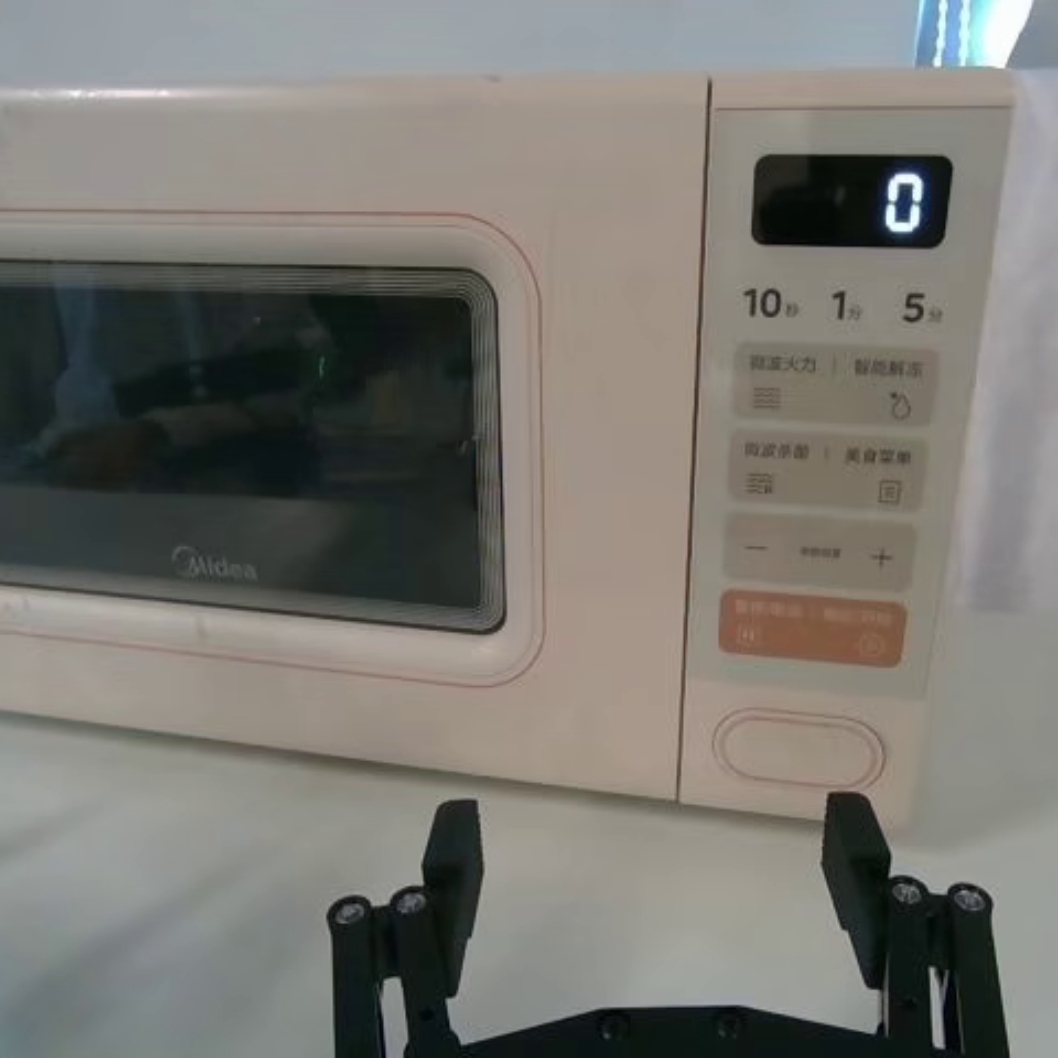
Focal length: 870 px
The orange button located at (761, 622) length? Roughly is fine. Say it as you would aloud.
=> Six centimetres
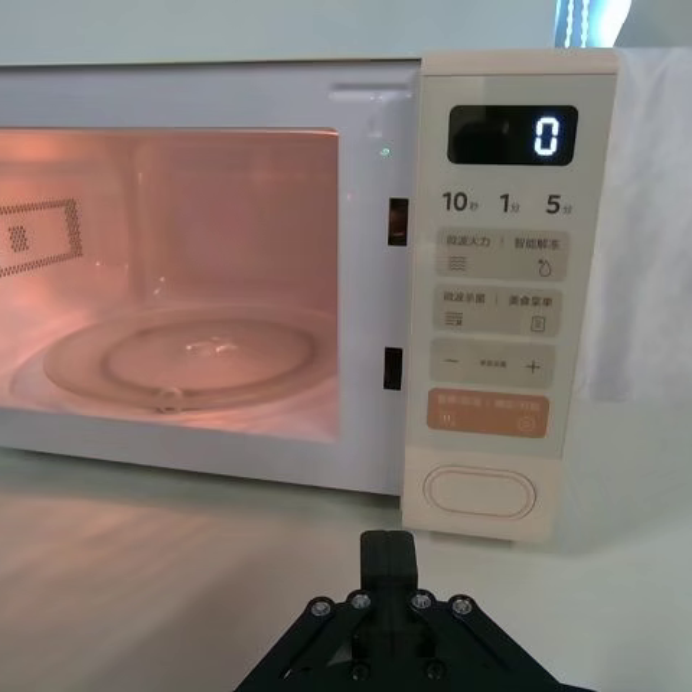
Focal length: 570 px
The button located at (495, 493) length? Roughly is fine. Say it as you would aloud.
=> Six centimetres
